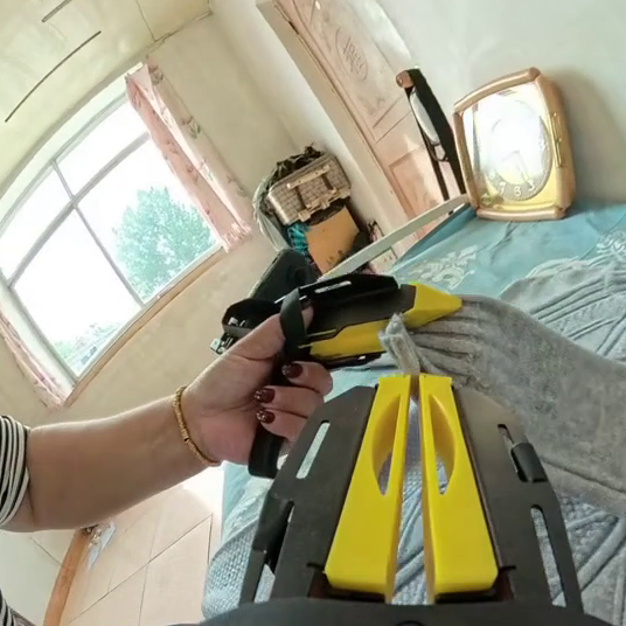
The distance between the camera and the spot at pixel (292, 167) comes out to 7.4 feet.
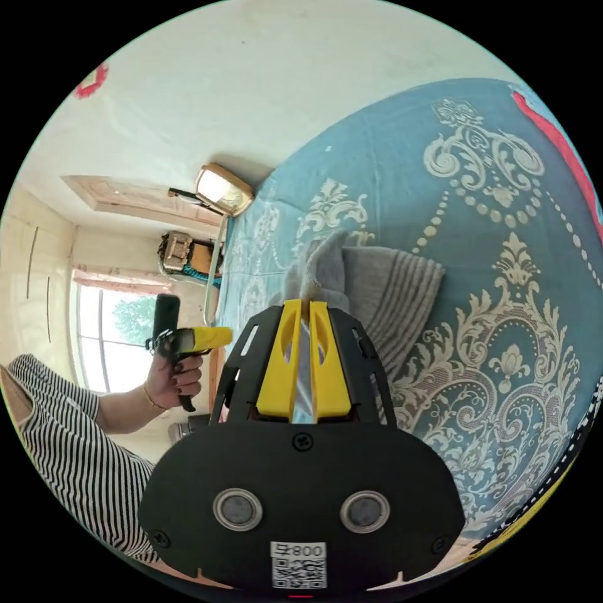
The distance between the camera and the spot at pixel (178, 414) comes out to 9.0 feet.
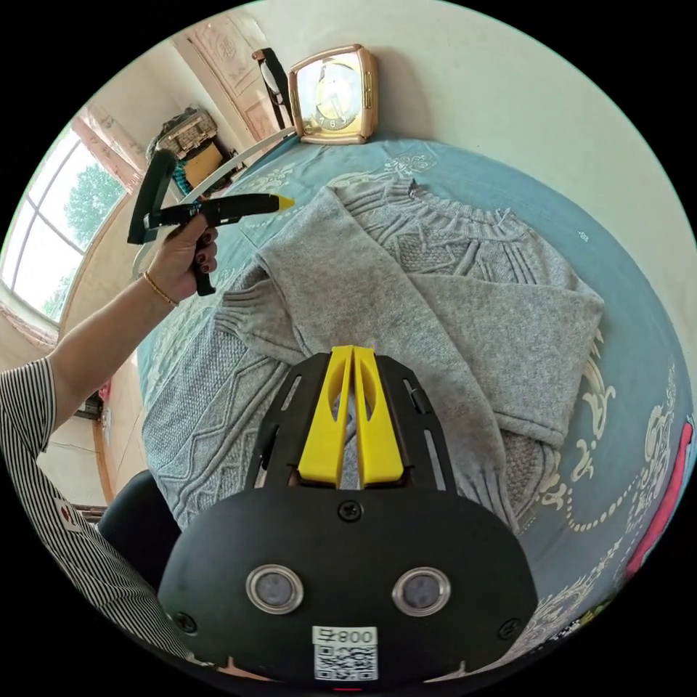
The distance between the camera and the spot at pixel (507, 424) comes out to 0.5 feet.
